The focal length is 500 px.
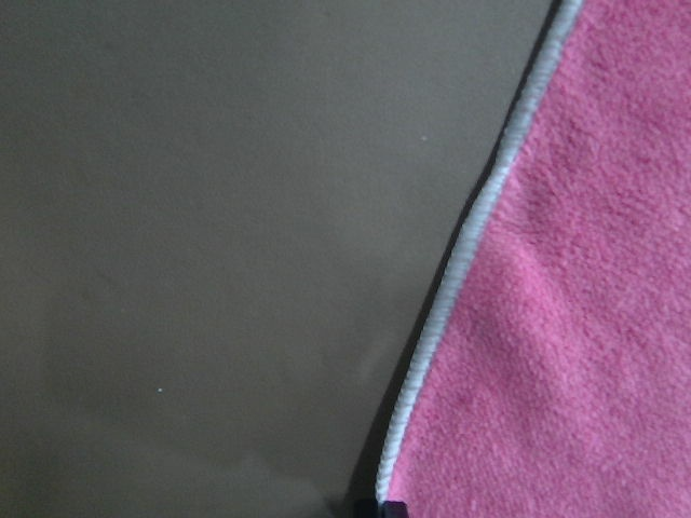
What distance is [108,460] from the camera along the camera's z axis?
156 mm

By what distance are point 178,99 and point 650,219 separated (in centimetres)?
14.5

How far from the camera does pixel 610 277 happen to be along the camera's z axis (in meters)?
0.154

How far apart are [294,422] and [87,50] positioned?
12.6 cm

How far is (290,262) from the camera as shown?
0.152 metres

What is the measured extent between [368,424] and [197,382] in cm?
5.5

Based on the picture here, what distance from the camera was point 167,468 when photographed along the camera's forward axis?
157 millimetres

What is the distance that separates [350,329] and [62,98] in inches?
4.25

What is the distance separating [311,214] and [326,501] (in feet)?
0.301

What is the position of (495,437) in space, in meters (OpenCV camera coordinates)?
(0.047, 0.055, 0.158)

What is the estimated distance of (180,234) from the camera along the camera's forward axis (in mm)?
150

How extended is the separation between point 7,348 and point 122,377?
35mm

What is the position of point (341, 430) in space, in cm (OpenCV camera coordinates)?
(-0.1, 5.3, 15.8)

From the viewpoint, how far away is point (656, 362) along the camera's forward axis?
0.157 meters

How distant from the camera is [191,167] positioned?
0.485ft

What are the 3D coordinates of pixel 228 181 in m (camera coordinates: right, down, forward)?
(-0.035, -0.024, 0.149)

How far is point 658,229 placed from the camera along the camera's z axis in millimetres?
153

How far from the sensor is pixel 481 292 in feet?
0.501
